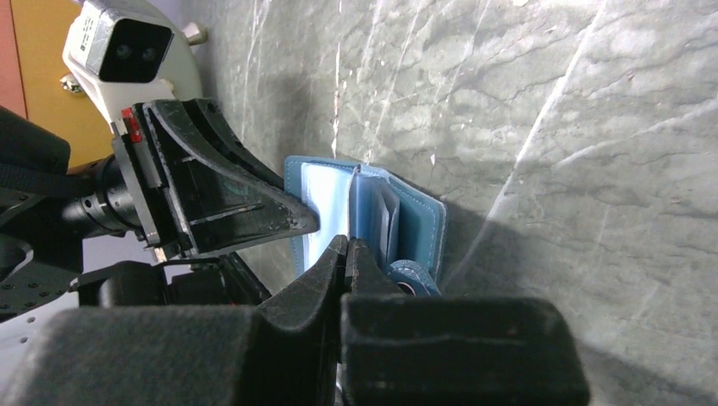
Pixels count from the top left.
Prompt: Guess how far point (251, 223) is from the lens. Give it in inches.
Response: 9.2 inches

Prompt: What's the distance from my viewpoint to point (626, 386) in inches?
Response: 4.2 inches

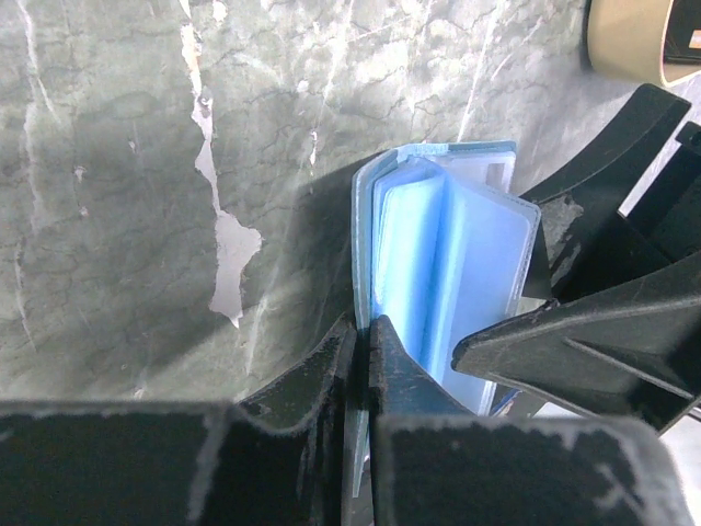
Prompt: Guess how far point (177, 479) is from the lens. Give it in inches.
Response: 1.3 inches

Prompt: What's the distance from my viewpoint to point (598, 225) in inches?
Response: 7.4 inches

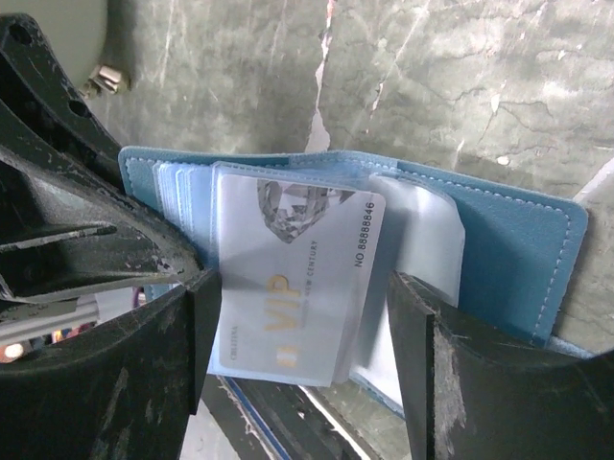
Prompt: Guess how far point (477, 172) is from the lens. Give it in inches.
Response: 5.2 inches

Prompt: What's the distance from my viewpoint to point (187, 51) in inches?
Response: 11.3 inches

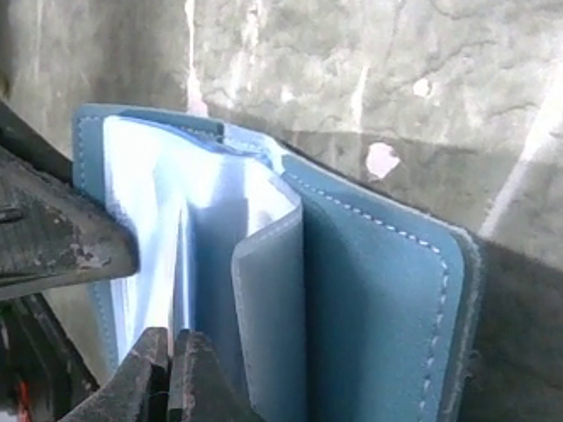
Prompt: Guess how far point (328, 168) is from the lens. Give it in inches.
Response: 5.6 inches

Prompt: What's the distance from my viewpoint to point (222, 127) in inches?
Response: 6.9 inches

